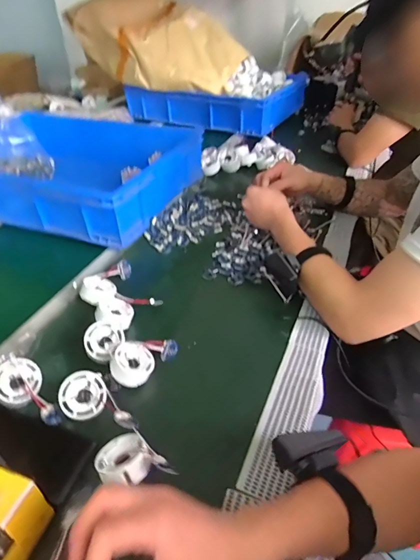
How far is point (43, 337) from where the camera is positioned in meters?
0.542

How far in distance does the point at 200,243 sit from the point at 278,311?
244 millimetres

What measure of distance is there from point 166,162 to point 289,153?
416 mm

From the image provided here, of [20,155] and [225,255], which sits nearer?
[225,255]

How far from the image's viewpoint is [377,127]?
102.5 cm

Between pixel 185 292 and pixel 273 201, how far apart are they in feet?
0.760

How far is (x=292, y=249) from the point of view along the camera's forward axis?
2.066 ft

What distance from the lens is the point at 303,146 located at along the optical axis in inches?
48.44

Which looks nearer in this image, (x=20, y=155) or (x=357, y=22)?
(x=357, y=22)

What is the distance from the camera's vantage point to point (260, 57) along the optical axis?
6.292 feet

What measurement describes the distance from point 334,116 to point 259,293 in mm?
946

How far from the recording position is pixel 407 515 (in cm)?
33.4

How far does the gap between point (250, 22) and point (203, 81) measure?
2.838 ft

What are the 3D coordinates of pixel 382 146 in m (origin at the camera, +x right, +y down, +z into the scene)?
(0.510, -0.396, 1.080)

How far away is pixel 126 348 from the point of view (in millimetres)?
500

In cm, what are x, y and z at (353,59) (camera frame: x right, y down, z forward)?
(48.1, -73.8, 122.0)

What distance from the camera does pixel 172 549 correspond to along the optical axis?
0.256 m

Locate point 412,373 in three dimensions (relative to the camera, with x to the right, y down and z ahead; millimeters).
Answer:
(334, 155, 602)

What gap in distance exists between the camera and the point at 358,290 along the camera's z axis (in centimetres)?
51.6

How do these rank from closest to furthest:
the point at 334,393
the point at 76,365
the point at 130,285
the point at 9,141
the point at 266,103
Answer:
the point at 76,365 → the point at 130,285 → the point at 334,393 → the point at 9,141 → the point at 266,103

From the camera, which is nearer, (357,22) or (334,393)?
(357,22)

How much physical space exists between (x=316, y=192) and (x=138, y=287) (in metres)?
0.457

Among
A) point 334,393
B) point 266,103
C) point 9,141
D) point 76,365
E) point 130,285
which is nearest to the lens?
point 76,365
